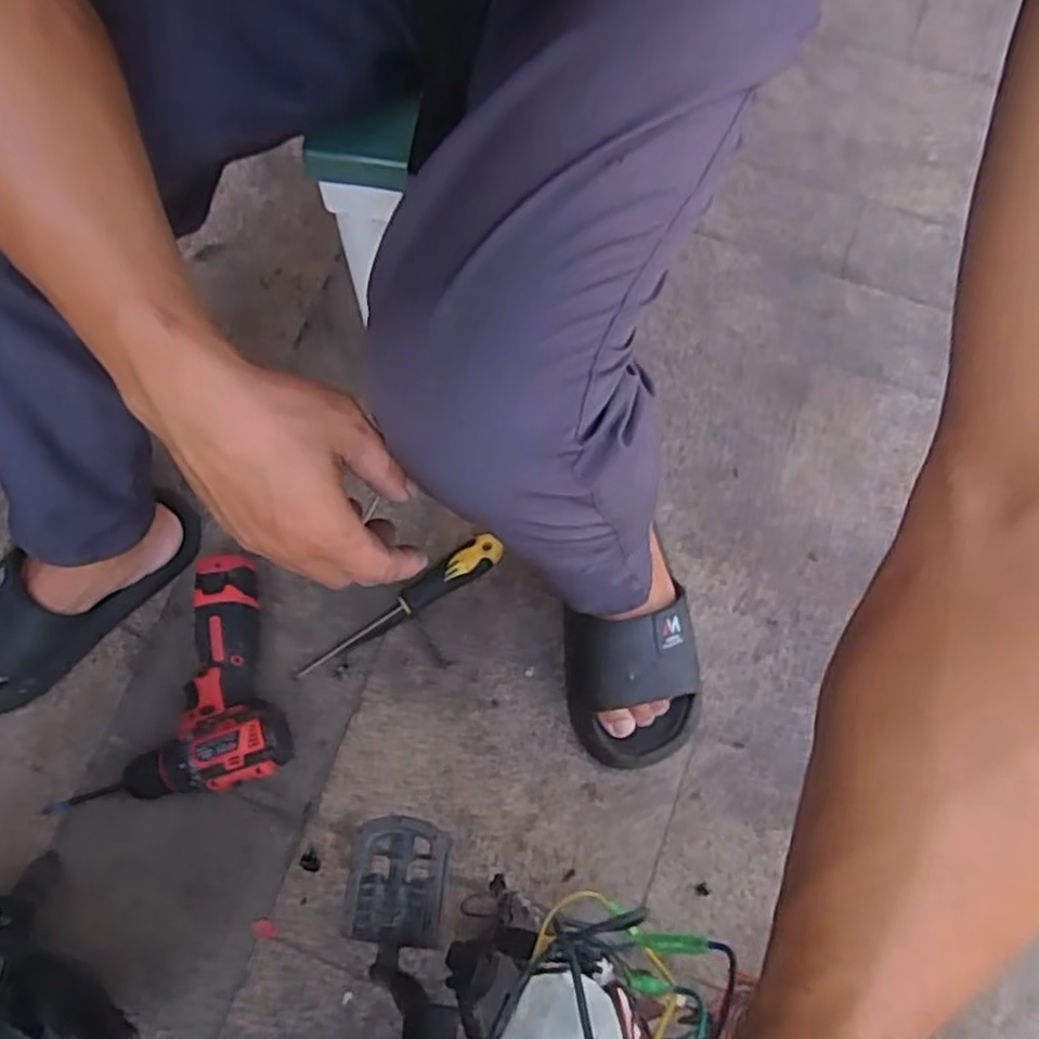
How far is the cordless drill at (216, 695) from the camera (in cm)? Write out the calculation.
Edge pixels: (225, 552), (65, 811)
True size parallel to the image plane ≈ 27.1 cm
Size in pixels = sqrt((225 - 65)^2 + (811 - 552)^2) = 304 px
Focal length ≈ 790 px
Depth = focal length * true size / size in pixels = 790 * 27.1 / 304 = 70.4 cm
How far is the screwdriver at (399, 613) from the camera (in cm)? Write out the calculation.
Edge pixels: (295, 674), (500, 542)
True size parallel to the image plane ≈ 22.6 cm
Size in pixels = sqrt((500 - 295)^2 + (674 - 542)^2) = 244 px
Depth = focal length * true size / size in pixels = 790 * 22.6 / 244 = 73.2 cm
